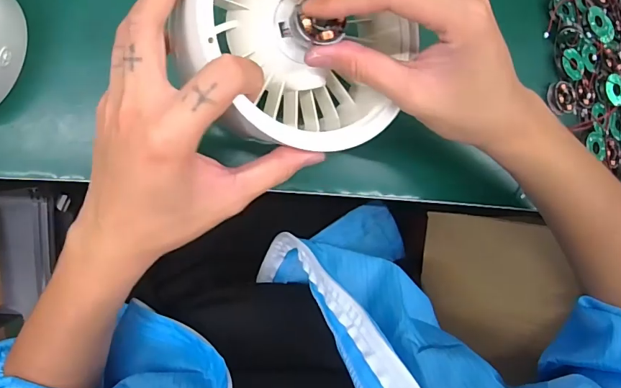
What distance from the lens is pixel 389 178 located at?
0.372 m

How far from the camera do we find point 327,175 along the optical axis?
35.8 centimetres

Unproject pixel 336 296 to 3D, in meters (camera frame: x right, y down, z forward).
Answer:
(0.018, 0.065, 0.280)

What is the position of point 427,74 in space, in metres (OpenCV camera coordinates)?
(0.064, -0.061, 0.220)

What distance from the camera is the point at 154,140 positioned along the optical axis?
7.45 inches

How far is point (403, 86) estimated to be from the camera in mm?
227

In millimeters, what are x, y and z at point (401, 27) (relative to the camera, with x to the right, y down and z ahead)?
(63, -104, 265)

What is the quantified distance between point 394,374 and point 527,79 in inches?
12.49

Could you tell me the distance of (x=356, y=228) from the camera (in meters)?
0.484

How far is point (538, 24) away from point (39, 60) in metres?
0.478

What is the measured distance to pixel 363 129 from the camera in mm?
254

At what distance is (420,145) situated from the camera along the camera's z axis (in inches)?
14.39

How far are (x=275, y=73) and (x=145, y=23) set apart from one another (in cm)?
8.3

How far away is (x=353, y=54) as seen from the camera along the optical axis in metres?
0.228

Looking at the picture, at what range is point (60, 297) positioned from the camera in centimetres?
24.8
